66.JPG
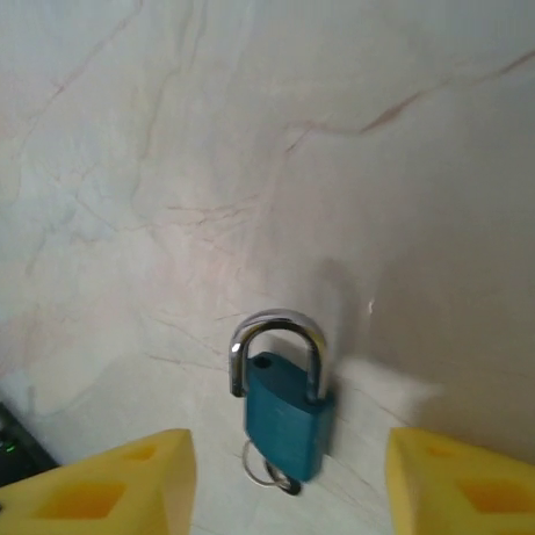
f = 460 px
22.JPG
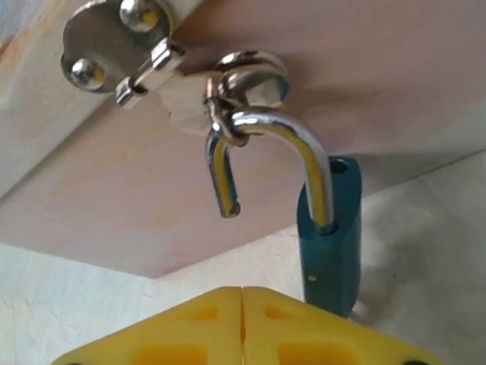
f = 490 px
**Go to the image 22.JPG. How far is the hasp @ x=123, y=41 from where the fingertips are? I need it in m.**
0.055 m

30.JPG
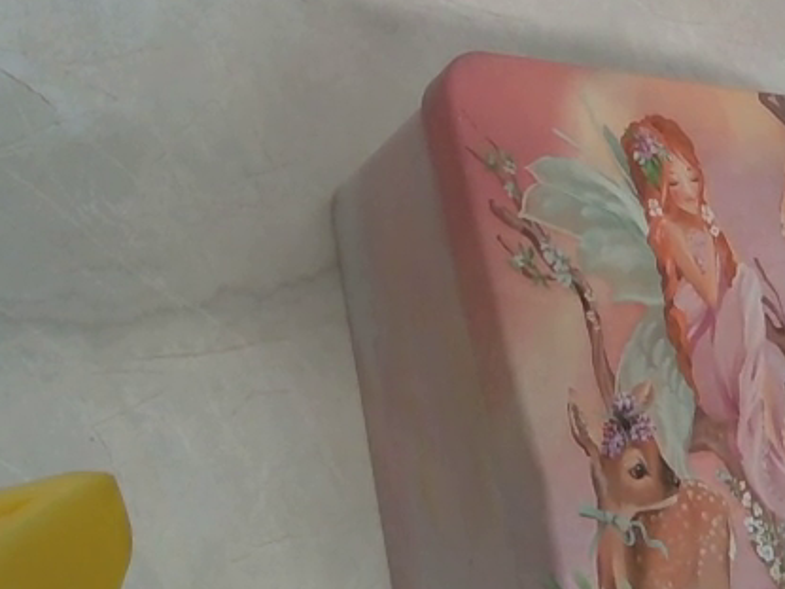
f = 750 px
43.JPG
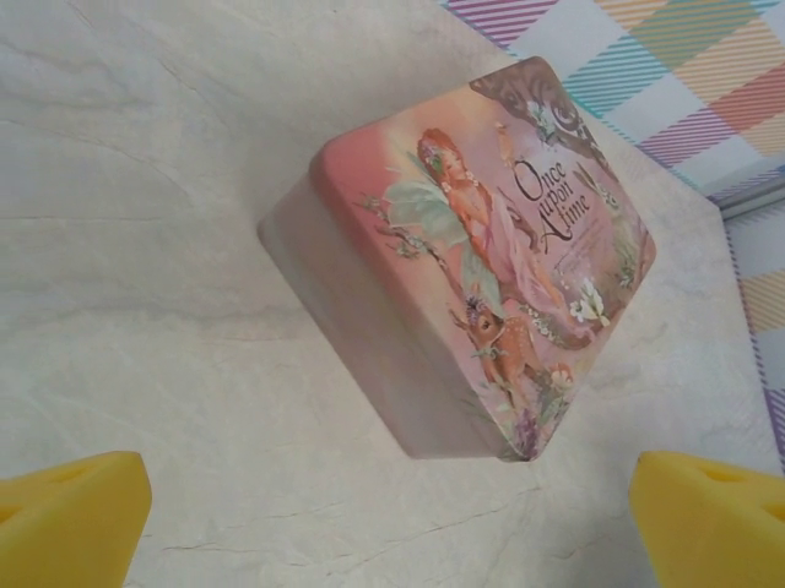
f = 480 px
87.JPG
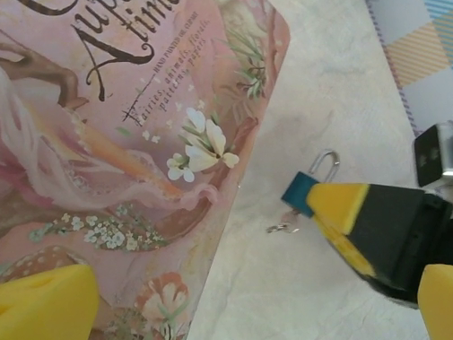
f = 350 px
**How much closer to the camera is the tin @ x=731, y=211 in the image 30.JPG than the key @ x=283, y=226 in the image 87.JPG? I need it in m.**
0.065 m

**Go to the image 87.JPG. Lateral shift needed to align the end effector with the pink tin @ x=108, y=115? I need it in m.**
left by 0.053 m

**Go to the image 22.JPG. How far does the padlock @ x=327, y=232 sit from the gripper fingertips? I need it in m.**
0.023 m

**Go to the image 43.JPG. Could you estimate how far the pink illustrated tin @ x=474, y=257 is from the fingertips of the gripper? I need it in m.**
0.166 m

